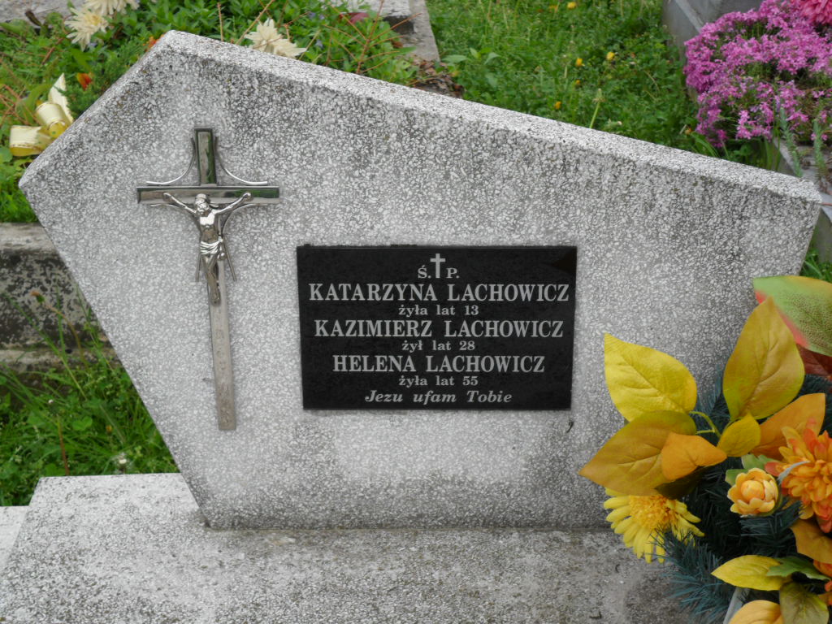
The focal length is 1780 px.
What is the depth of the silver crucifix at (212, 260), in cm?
192.1
